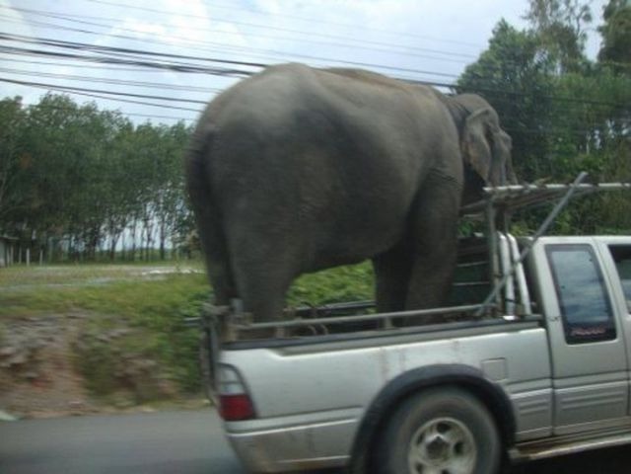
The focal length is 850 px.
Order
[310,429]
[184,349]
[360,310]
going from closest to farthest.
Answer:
[310,429] → [360,310] → [184,349]

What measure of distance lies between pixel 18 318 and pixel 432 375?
24.9 ft

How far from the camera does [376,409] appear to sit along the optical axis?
15.1 ft

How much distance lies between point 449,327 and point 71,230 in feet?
207

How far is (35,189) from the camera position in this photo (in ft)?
187

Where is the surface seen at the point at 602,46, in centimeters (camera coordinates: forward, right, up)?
(3481, 1172, 774)

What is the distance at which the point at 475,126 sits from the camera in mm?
7238

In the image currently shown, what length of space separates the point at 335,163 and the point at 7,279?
19528 millimetres

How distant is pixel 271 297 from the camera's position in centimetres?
580

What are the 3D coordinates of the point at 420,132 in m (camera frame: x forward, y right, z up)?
(6.63, 0.82, 0.81)

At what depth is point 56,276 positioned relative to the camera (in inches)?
1019

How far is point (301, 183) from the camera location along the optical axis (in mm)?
5949

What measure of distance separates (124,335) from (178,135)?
54133 mm

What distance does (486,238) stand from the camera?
581cm

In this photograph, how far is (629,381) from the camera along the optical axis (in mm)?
5359

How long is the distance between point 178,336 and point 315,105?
213 inches

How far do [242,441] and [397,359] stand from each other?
96 centimetres

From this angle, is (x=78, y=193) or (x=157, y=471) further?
(x=78, y=193)

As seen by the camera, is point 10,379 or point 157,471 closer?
point 157,471

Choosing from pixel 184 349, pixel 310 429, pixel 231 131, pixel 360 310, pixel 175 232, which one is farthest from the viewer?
pixel 175 232

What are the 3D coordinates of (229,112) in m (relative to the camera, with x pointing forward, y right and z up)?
(5.97, -0.60, 0.87)

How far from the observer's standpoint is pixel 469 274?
6.43 metres

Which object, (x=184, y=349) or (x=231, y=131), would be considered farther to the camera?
(x=184, y=349)
